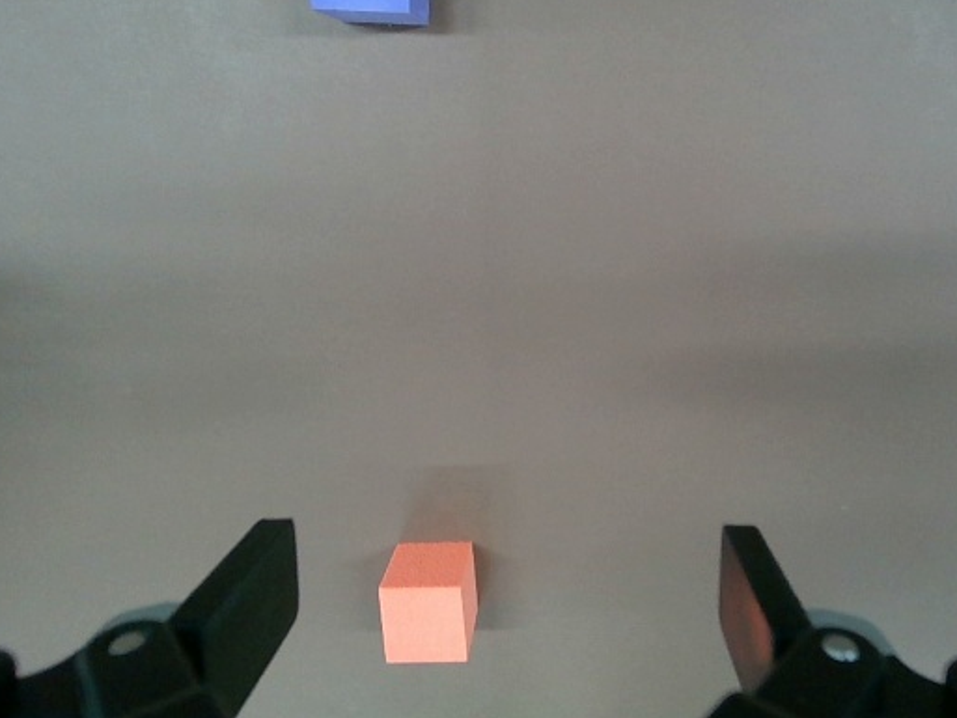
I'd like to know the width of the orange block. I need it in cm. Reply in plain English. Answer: The estimated width of the orange block is 7.0 cm.
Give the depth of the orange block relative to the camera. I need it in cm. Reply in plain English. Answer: The orange block sits 51.6 cm from the camera.
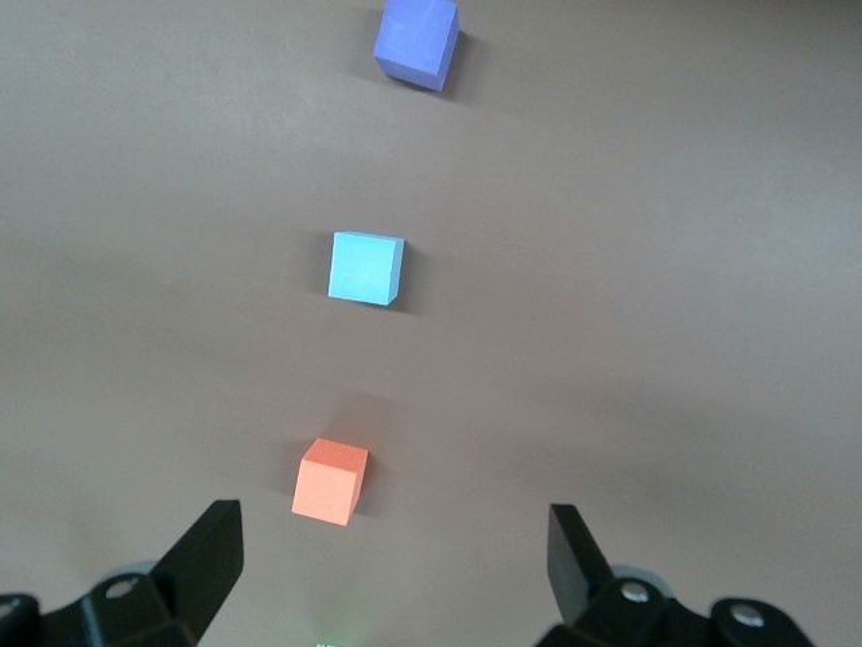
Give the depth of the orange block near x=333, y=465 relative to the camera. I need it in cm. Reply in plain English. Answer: The orange block near x=333, y=465 sits 54.4 cm from the camera.
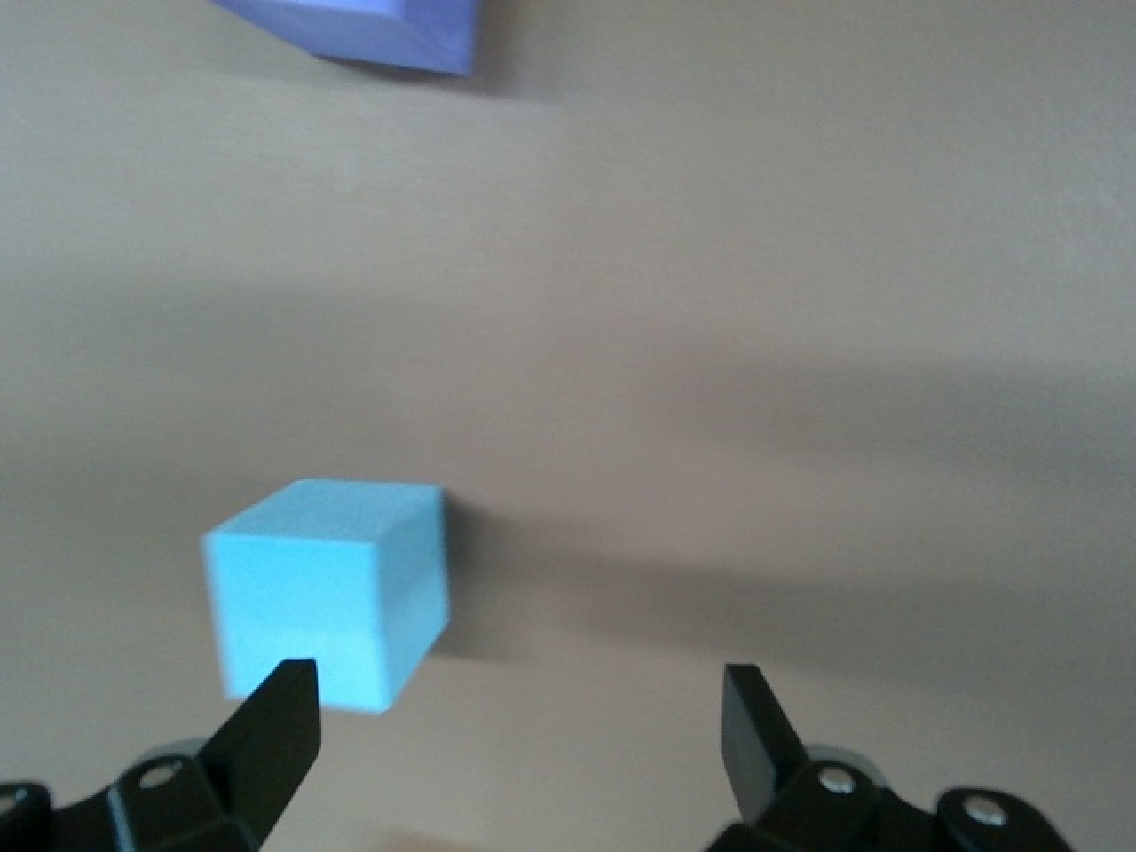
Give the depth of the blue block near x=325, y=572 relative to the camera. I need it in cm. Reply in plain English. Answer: The blue block near x=325, y=572 sits 21.8 cm from the camera.
